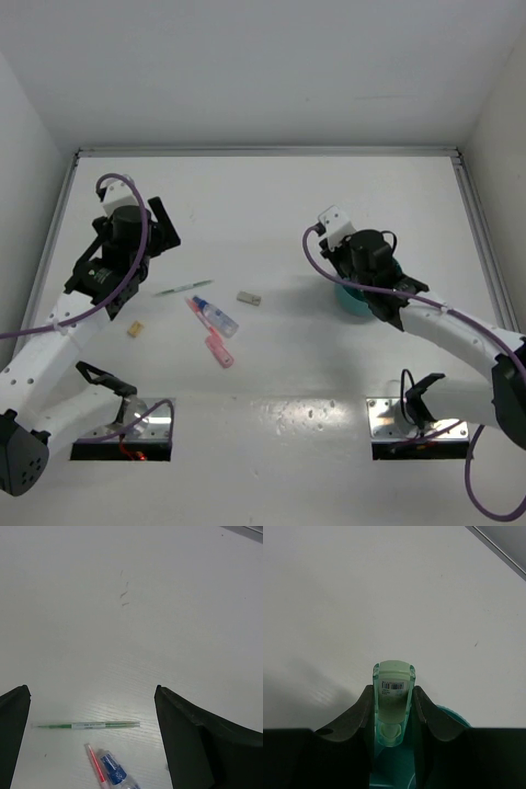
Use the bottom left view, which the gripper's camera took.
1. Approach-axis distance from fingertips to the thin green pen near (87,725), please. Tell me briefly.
8 cm in the pointing direction.
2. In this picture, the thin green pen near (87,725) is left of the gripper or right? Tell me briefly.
It's left for the thin green pen near (87,725).
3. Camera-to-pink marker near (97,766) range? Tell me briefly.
I'd estimate 34 cm.
